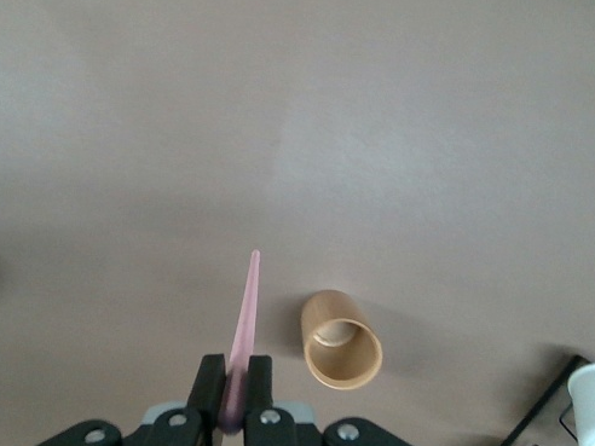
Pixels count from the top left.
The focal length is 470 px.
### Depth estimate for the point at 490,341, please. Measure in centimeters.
64.5 cm

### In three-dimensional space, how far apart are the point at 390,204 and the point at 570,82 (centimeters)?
27.6 cm

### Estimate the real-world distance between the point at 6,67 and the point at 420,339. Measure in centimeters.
65.7 cm

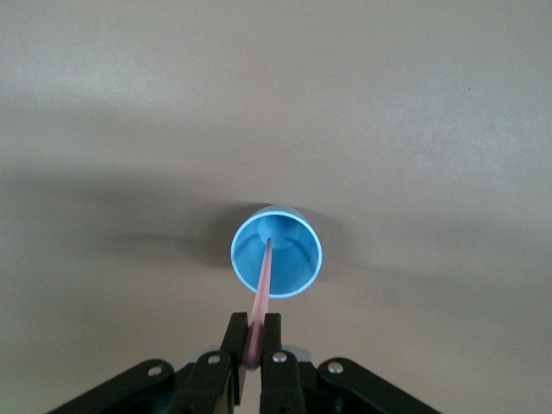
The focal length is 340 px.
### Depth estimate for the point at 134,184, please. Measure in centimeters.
38.8 cm

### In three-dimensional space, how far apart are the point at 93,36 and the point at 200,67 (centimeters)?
12.1 cm

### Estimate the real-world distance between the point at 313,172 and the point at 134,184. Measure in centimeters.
20.8 cm

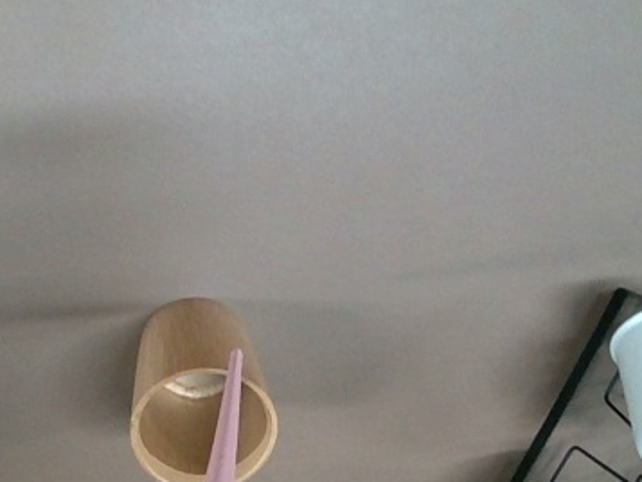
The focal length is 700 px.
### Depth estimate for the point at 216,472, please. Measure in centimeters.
17.4 cm

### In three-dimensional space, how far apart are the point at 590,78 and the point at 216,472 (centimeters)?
43.9 cm

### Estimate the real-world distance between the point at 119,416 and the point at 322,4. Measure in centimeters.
32.2 cm

